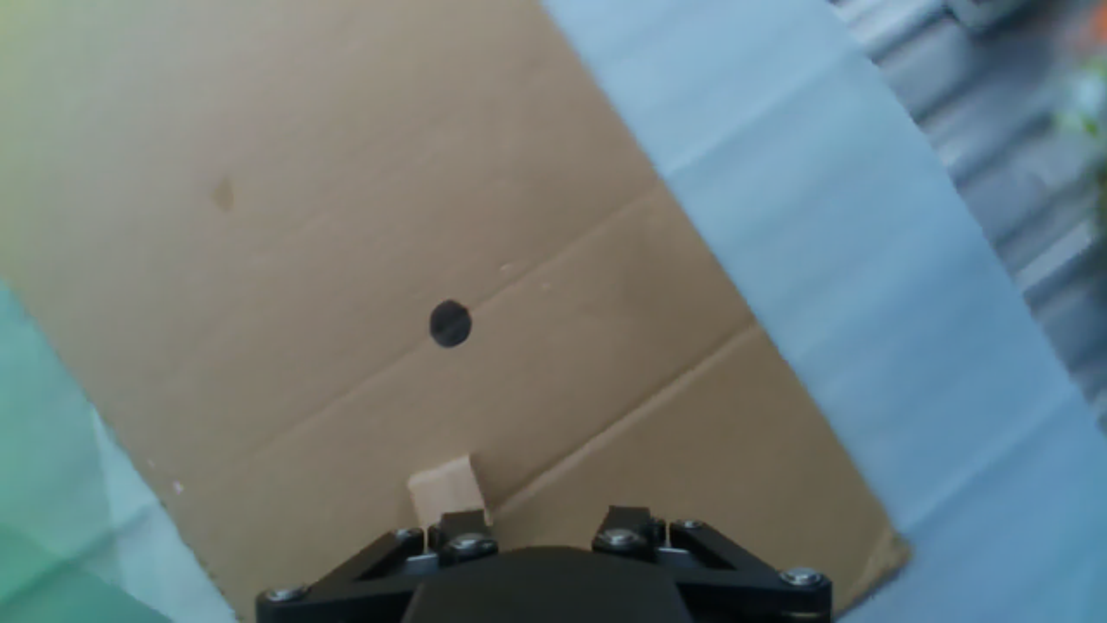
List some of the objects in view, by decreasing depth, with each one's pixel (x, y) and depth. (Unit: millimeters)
1. light blue sheet: [810, 184]; 417 mm
2. light blue sheet: [82, 533]; 356 mm
3. small wooden block: [452, 487]; 355 mm

